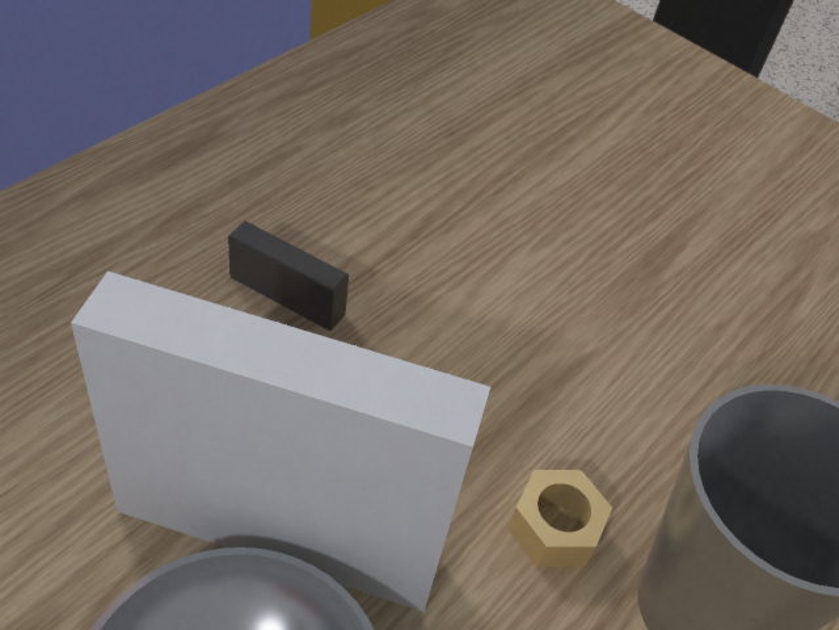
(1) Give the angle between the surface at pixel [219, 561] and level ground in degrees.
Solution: 73
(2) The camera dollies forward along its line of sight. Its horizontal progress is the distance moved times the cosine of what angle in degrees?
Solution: 49
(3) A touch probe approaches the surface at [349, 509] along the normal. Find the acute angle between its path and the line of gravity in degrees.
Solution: 90
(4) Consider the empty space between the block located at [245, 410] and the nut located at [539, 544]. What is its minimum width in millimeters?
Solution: 36
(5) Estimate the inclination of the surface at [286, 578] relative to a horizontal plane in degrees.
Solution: 62
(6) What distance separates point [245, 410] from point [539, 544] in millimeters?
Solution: 156
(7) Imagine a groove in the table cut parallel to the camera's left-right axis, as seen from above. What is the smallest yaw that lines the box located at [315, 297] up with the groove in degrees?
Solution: 30
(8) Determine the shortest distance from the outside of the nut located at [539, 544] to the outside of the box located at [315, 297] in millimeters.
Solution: 132
